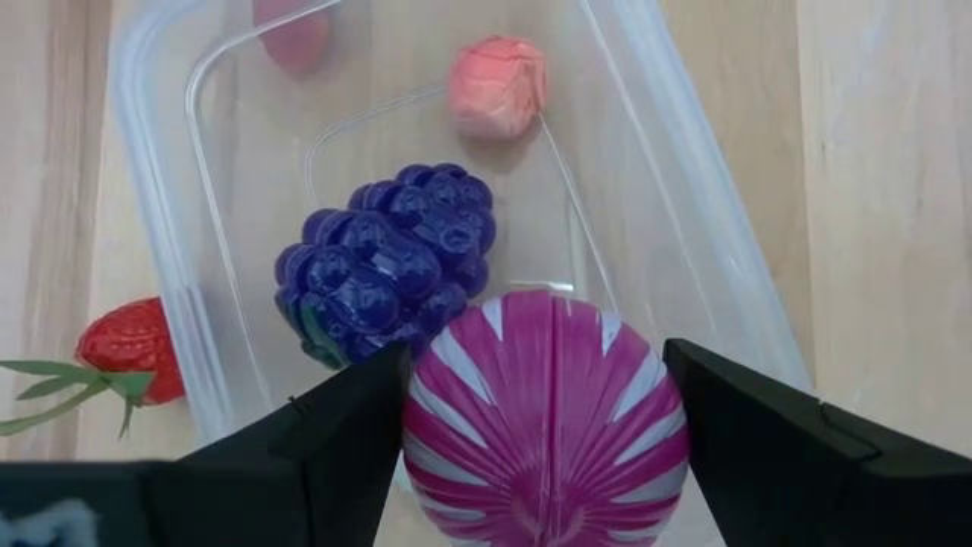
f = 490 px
Q1. Estimate the peach-pink fruit at x=497, y=87's real width, not how big it looks in the image. (Unit: millimeters)
A1. 28 mm

Q2. what depth is the peach-pink fruit at x=497, y=87 at
(Unit: millimeters)
A2. 132 mm

